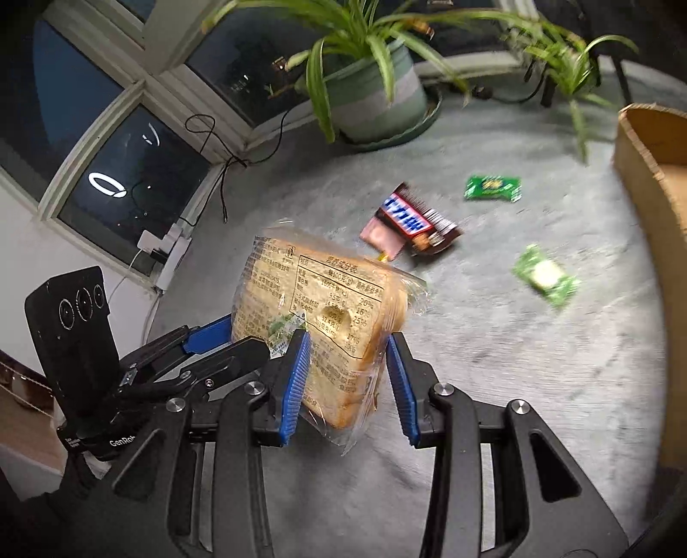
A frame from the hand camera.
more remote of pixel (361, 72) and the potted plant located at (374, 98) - the potted plant located at (374, 98)
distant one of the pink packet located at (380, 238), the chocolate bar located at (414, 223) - the pink packet
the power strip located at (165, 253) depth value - 19.0 inches
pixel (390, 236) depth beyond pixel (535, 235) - 2.7 inches
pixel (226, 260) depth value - 15.2 inches
